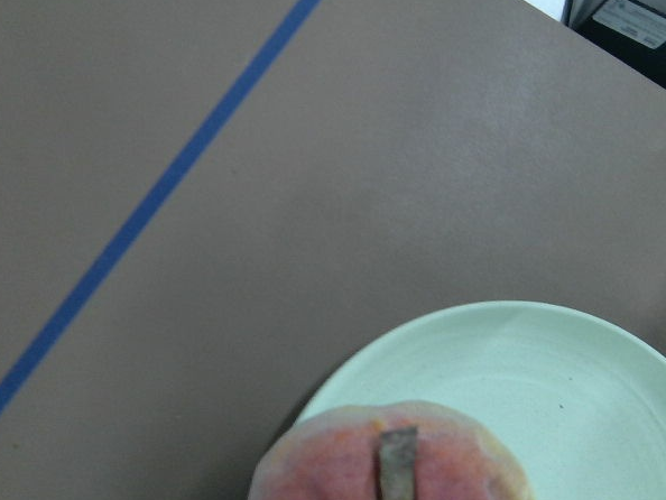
camera depth of the spot at pixel [150, 274] - 27 cm
depth of the spot at pixel [407, 216] - 28 cm
3D distance between the spot at pixel [407, 216] and the spot at pixel [482, 167] - 5 cm
the spot at pixel [539, 376] observed depth - 26 cm
the spot at pixel [240, 6] depth estimate - 29 cm
the spot at pixel [252, 15] depth from viewpoint - 29 cm
camera-to-spot at pixel [482, 167] distance - 28 cm
the spot at pixel [390, 197] depth from viewpoint - 28 cm
